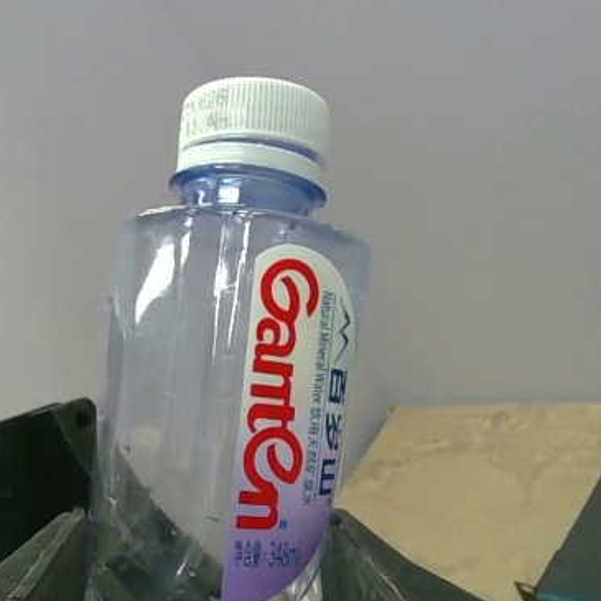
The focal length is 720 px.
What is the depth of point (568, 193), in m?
0.636
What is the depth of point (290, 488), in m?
0.124
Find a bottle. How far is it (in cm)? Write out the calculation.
Pixel: (239, 290)
Endpoints: (102, 405), (342, 430)
Size in the image = √((342 − 102)² + (430 − 405)²) = 241 px
Actual size ≈ 4.4 cm
Distance = focal length × actual size ÷ size in the image = 720 × 4.4 ÷ 241 = 13.1 cm
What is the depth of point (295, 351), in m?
0.124
